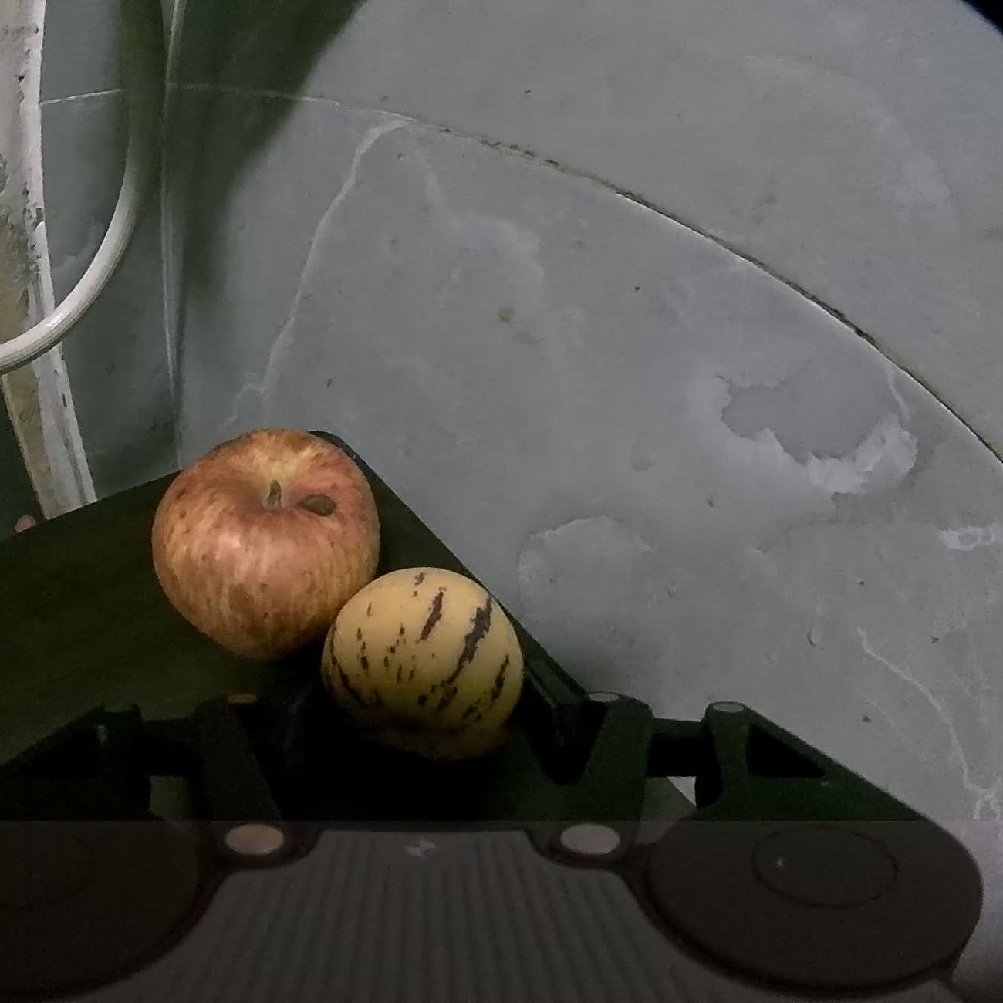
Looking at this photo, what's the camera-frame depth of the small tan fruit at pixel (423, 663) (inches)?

Roughly 5.0 in from the viewpoint.

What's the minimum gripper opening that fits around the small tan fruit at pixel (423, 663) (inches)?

1.9 in, roughly.

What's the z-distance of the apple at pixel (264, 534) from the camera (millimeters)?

Maybe 141 mm.

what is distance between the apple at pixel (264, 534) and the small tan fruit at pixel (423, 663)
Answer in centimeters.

About 5.1 cm.

